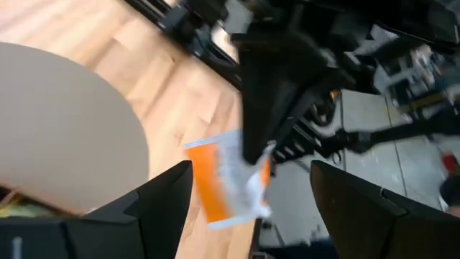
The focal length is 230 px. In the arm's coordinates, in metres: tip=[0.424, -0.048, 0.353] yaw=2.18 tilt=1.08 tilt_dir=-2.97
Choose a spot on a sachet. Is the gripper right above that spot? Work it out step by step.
Sachet: pixel (228, 176)
Going straight down, the gripper lands at: (92, 245)
Error right in the picture ≈ 0.017 m
Error up in the picture ≈ 0.016 m
Picture right, in the arm's axes = (cos(yaw), sin(yaw)) = (cos(2.18), sin(2.18)) = (-0.572, 0.820)
Picture up, in the arm's axes = (-sin(yaw), cos(yaw)) = (-0.820, -0.572)
Move = error right · picture right + error up · picture up = 0.017 · (-0.572, 0.820) + 0.016 · (-0.820, -0.572) = (-0.023, 0.005) m
Target = tip + move = (0.424, -0.048) + (-0.023, 0.005) = (0.401, -0.043) m
Length of the move = √((-0.023)² + 0.005²) = 0.024 m
Lined up (within 0.02 m)? 0.024 ≥ 0.02, so no
